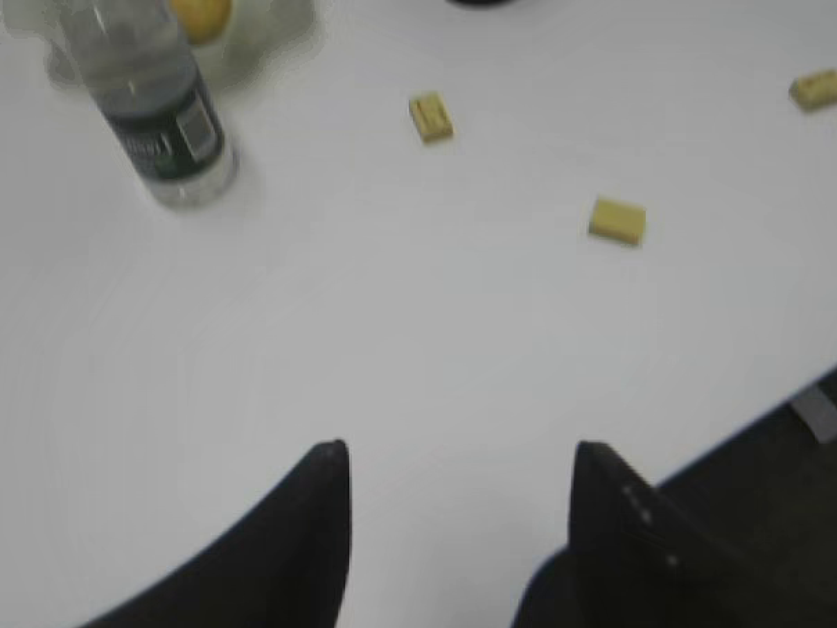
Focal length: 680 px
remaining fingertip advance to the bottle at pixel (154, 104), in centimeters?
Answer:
28.0 centimeters.
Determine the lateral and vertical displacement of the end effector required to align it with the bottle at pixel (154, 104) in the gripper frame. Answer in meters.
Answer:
Left by 0.159 meters; up by 0.042 meters.
